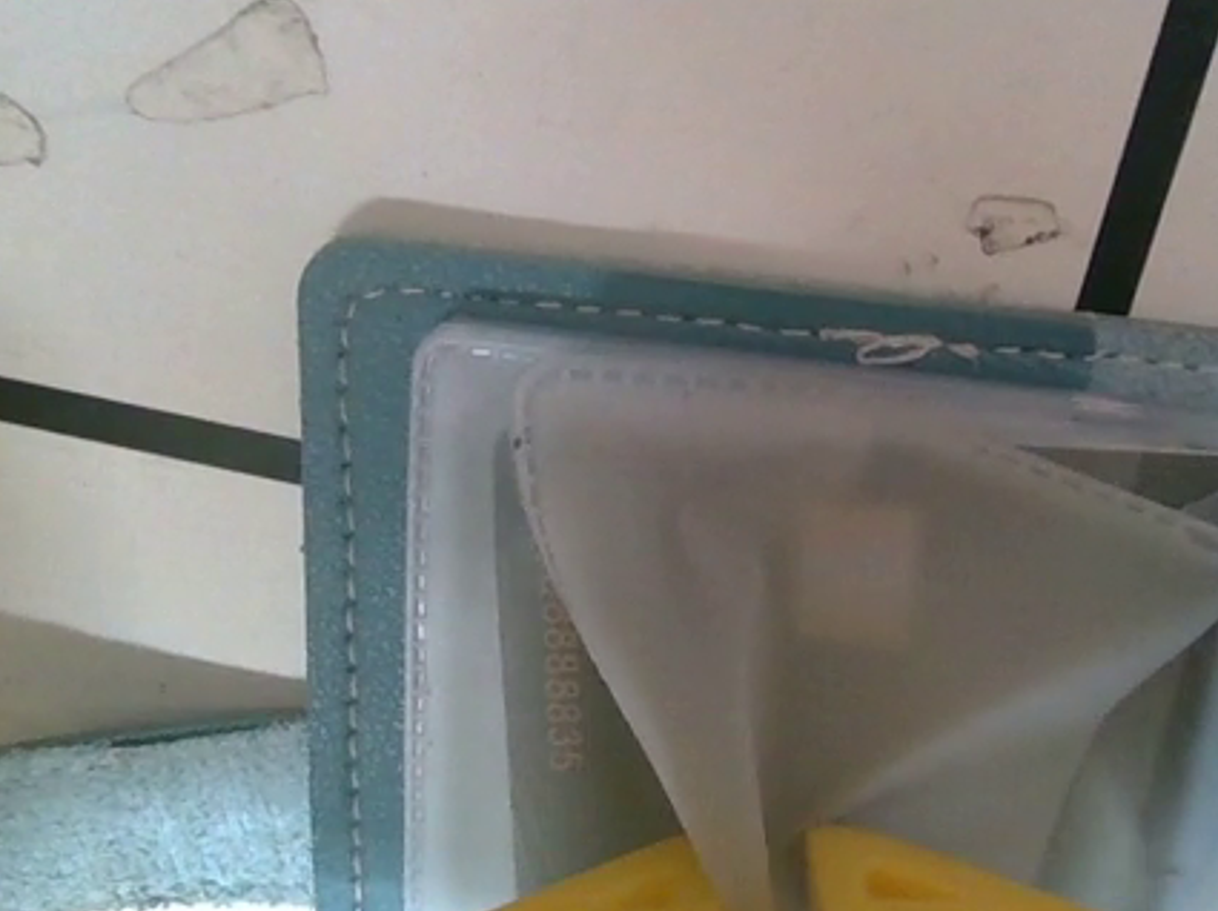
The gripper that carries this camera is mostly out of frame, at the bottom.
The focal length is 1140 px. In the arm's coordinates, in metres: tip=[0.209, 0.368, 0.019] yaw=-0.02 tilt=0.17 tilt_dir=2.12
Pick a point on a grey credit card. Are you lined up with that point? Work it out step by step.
Grey credit card: at (554, 734)
Spot straight below the gripper: (772, 891)
Offset right in the picture ≈ -0.017 m
Offset up in the picture ≈ 0.014 m
Picture right, in the arm's axes = (cos(yaw), sin(yaw)) = (cos(-0.02), sin(-0.02)) = (1.000, -0.020)
Picture up, in the arm's axes = (-sin(yaw), cos(yaw)) = (0.020, 1.000)
Move = offset right * picture right + offset up * picture up = -0.017 * (1.000, -0.020) + 0.014 * (0.020, 1.000) = (-0.017, 0.014) m
Target = tip + move = (0.209, 0.368) + (-0.017, 0.014) = (0.192, 0.382) m
Distance to move = sqrt((-0.017)^2 + 0.014^2) = 0.022 m
Lined up (within 0.02 m)? 0.022 >= 0.02, so no
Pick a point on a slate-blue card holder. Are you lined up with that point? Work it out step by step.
Slate-blue card holder: at (359, 634)
Spot straight below the gripper: (772, 891)
Offset right in the picture ≈ -0.033 m
Offset up in the picture ≈ 0.021 m
Picture right, in the arm's axes = (cos(yaw), sin(yaw)) = (cos(-0.02), sin(-0.02)) = (1.000, -0.020)
Picture up, in the arm's axes = (-sin(yaw), cos(yaw)) = (0.020, 1.000)
Move = offset right * picture right + offset up * picture up = -0.033 * (1.000, -0.020) + 0.021 * (0.020, 1.000) = (-0.033, 0.022) m
Target = tip + move = (0.209, 0.368) + (-0.033, 0.022) = (0.176, 0.390) m
Distance to move = sqrt((-0.033)^2 + 0.022^2) = 0.040 m
Lined up (within 0.02 m)? 0.040 >= 0.02, so no
